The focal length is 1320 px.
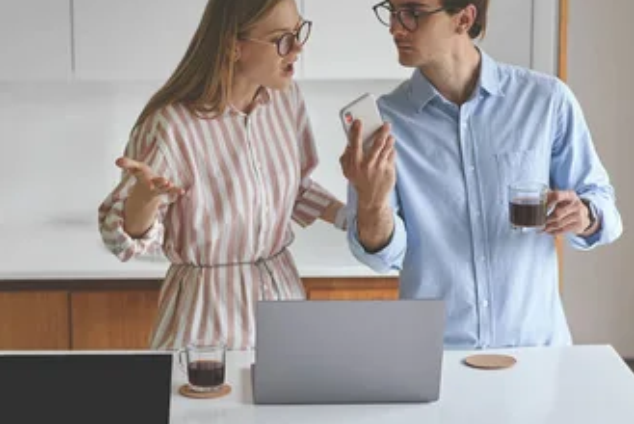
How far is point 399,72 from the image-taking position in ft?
13.8

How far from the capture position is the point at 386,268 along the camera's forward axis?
110 inches

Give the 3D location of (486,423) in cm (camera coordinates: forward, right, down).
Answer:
(237, 30, 37)

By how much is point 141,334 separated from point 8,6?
1093 millimetres

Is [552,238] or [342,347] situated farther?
[552,238]

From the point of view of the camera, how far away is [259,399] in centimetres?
242

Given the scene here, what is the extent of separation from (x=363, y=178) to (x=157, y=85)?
6.53ft

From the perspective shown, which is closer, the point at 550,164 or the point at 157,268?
the point at 550,164

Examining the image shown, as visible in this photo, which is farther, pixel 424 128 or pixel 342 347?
pixel 424 128

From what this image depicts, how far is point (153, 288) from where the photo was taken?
3.97 meters

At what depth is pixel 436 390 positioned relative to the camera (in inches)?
96.4

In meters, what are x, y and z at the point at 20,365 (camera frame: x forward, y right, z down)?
(2.63, -0.60, 0.31)

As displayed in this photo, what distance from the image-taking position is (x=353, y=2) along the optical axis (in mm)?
4103

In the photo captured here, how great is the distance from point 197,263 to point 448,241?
56 cm

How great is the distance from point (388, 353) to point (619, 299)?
11.2 ft

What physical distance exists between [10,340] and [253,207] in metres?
1.35

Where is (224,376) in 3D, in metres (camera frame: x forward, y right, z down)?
(2.53, -0.18, 0.31)

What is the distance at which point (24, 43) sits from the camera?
4.05 metres

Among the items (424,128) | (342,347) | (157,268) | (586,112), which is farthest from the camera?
(586,112)

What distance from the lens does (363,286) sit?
160 inches

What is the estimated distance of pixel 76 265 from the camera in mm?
3993

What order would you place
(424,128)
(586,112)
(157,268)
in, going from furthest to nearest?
(586,112)
(157,268)
(424,128)

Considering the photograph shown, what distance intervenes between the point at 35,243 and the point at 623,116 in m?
2.48
